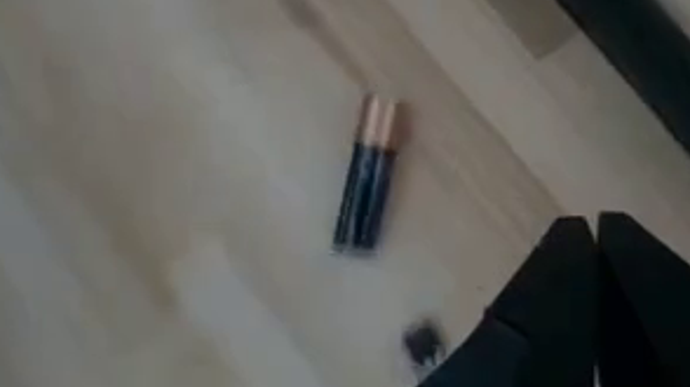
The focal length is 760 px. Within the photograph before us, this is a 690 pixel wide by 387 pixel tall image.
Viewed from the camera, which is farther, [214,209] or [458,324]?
[214,209]

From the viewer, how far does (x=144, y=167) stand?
0.913 feet

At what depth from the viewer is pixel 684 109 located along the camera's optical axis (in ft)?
0.680

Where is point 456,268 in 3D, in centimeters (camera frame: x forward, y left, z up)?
(23.9, -3.5, -2.3)

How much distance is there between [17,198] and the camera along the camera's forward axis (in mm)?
296

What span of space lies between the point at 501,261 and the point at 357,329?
0.050 m

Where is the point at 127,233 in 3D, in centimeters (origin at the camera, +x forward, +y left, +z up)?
(28.0, 7.1, -1.3)

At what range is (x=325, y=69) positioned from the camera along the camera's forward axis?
10.09 inches

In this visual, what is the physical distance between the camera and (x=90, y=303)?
283 millimetres

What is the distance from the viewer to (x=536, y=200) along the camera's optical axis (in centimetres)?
23.0

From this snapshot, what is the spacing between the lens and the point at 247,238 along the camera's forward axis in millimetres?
264

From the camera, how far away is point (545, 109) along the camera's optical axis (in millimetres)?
230

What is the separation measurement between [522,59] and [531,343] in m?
0.178

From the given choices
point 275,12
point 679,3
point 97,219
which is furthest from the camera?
point 97,219

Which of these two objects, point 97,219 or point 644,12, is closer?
point 644,12

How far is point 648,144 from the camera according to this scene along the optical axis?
21.8 centimetres

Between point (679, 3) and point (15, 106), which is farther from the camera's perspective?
point (15, 106)

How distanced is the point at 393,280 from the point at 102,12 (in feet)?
0.464

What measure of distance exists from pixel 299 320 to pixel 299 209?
35 mm

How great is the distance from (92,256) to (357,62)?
0.369 ft

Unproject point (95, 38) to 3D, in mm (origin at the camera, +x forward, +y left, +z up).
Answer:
(287, 86, 55)

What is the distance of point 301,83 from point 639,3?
4.42 inches

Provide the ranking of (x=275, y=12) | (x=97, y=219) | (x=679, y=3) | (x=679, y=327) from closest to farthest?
1. (x=679, y=327)
2. (x=679, y=3)
3. (x=275, y=12)
4. (x=97, y=219)
